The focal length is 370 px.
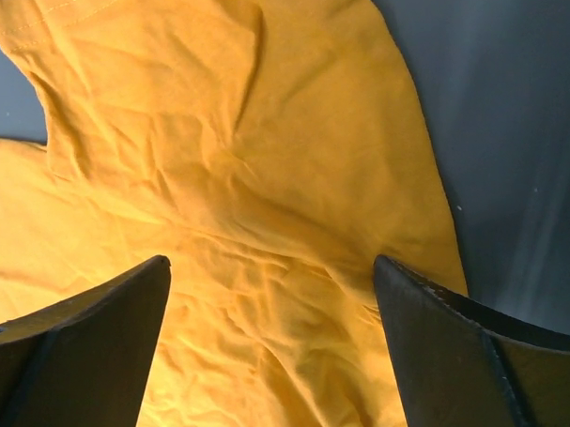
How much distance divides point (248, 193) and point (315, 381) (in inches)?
3.50

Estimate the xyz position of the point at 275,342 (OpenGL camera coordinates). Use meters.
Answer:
(-0.005, -0.062, -0.176)

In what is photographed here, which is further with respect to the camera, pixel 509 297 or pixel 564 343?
pixel 509 297

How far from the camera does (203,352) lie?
0.205 meters

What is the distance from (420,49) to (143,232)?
14.8cm

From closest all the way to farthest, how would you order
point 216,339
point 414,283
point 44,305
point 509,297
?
point 414,283 → point 509,297 → point 216,339 → point 44,305

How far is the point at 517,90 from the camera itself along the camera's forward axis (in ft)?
0.360

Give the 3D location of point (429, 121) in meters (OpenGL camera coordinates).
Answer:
(0.048, 0.030, -0.122)

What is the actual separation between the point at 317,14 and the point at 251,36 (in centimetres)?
2.5

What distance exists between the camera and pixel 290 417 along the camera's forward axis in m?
0.180

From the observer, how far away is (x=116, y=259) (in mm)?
201

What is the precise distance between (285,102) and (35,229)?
178 mm

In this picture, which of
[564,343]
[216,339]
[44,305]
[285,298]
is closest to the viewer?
[564,343]

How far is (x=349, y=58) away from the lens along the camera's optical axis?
0.401ft

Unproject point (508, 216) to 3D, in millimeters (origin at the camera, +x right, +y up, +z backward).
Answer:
(76, -1, -124)

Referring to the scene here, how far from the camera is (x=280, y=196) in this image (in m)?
0.150

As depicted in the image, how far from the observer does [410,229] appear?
137mm

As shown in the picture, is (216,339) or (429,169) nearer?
(429,169)

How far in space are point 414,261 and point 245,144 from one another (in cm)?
8.0

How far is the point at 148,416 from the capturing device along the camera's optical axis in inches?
9.95

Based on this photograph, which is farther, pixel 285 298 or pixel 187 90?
pixel 285 298

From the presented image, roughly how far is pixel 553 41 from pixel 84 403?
0.153 m

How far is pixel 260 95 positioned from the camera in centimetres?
13.8
